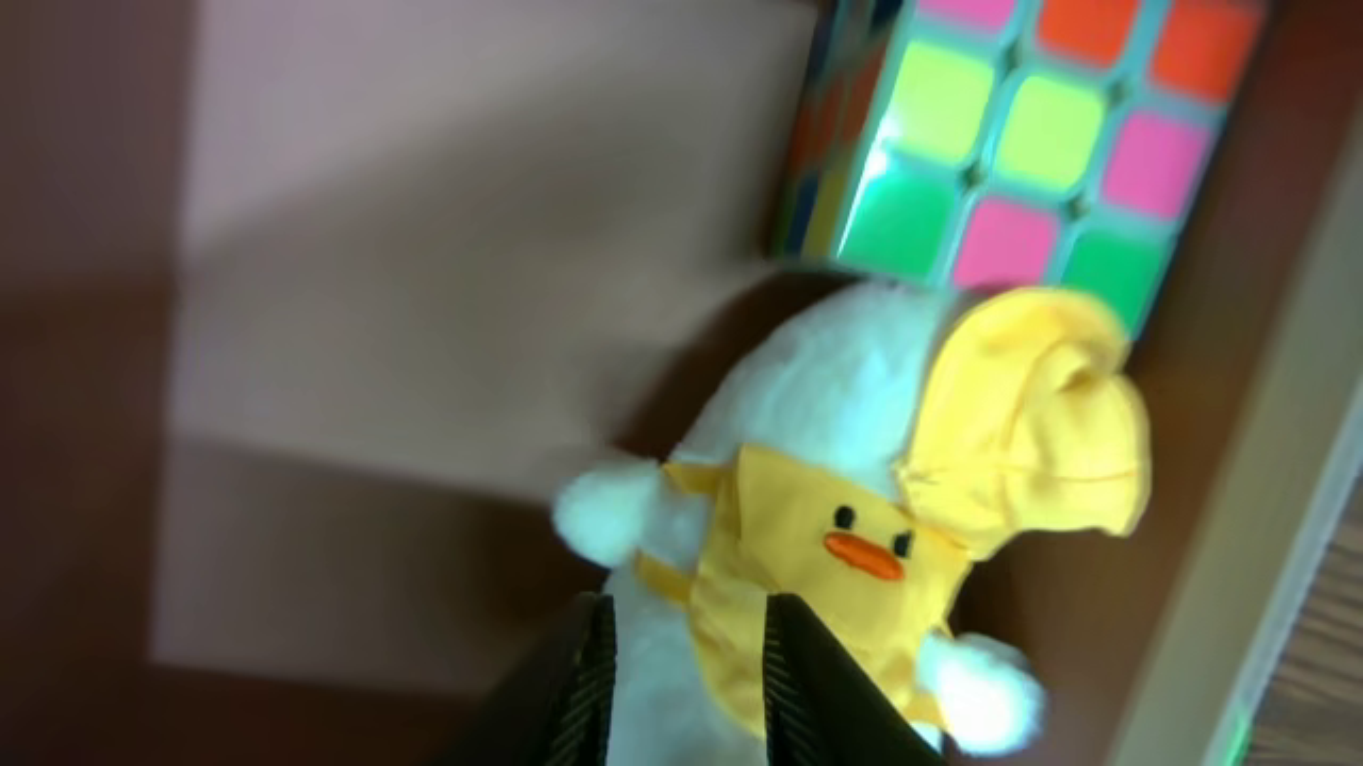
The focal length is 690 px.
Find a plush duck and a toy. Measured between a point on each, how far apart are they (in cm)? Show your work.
Plush duck: at (921, 428), depth ≈ 11.2 cm
Toy: at (1010, 120), depth ≈ 11.0 cm
Difference in the image plane ≈ 5.1 cm
Depth difference = 11.2 - 11.0 = 0.2 cm
Distance = √(difference in the image plane² + depth difference²) = √(5.1² + 0.2²) = 5.1 cm
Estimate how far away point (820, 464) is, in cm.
11.5
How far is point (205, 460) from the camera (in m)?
0.167
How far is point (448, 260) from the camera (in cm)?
16.2
